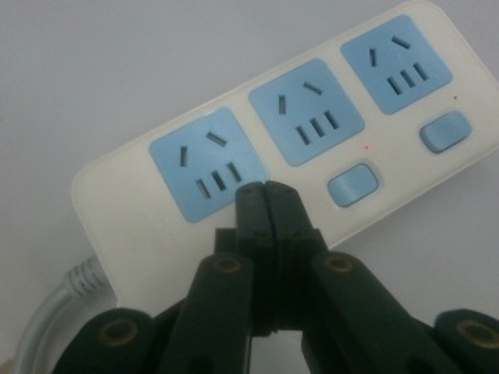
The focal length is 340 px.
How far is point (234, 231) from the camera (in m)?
0.09
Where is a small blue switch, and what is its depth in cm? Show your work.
Pixel: (354, 183)
Endpoints: (332, 197), (374, 173)
Size in the image = √((374 − 332)² + (197 − 173)²) = 48 px
Real size ≈ 1.8 cm
Depth = focal length × real size / size in the image = 340 × 1.8 / 48 = 12.8 cm
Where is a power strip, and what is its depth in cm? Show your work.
Pixel: (356, 125)
Endpoints: (99, 259), (484, 67)
Size in the image = √((484 − 99)² + (259 − 67)²) = 430 px
Real size ≈ 16.5 cm
Depth = focal length × real size / size in the image = 340 × 16.5 / 430 = 13.0 cm
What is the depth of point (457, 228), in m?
0.15
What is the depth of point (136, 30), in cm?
16.8
